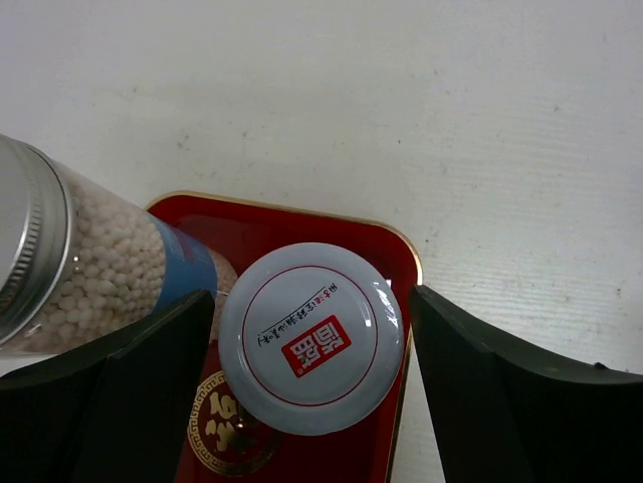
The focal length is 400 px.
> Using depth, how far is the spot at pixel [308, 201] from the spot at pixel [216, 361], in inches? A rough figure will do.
4in
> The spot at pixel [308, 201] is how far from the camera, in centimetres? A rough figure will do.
24cm
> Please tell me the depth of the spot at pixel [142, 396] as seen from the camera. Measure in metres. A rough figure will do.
0.09m
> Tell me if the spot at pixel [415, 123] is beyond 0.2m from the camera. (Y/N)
Y
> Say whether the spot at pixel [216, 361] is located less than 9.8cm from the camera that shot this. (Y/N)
N
